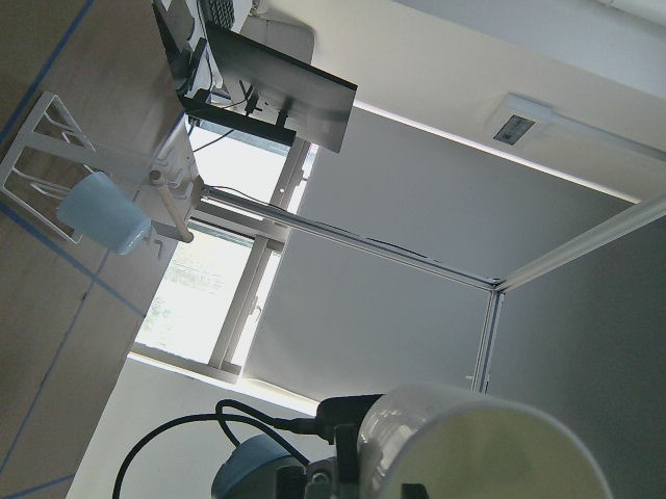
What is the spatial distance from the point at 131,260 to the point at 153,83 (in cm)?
38.1

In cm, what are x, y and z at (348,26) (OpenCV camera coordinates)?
(7.0, -109.2, 233.6)

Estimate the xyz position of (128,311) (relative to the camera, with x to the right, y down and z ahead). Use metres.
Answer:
(-0.479, 0.138, 1.131)

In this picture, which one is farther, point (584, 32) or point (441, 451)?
point (584, 32)

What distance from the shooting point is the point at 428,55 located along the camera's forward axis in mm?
2359

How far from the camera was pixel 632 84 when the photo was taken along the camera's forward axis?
7.153 feet

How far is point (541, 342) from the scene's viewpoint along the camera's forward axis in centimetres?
265.6

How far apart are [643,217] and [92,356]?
1.095 meters

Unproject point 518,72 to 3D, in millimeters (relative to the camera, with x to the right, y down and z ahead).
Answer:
(879, -856, 2296)

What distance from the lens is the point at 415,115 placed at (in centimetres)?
283.5

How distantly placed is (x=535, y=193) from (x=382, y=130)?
989mm

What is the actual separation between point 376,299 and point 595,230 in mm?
1651

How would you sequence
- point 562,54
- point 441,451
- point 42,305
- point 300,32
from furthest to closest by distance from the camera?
point 300,32 → point 562,54 → point 42,305 → point 441,451

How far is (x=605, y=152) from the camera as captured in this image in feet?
8.544

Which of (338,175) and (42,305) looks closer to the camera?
(42,305)

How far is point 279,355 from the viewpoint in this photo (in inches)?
96.61

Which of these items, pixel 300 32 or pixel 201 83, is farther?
pixel 300 32

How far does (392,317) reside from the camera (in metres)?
2.557

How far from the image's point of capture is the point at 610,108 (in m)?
2.354

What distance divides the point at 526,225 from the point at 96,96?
2.598 meters

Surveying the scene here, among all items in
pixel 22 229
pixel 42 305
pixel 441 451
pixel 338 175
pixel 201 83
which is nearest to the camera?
pixel 441 451

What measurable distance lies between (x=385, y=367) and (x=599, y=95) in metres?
1.680

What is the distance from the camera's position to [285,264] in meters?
2.577
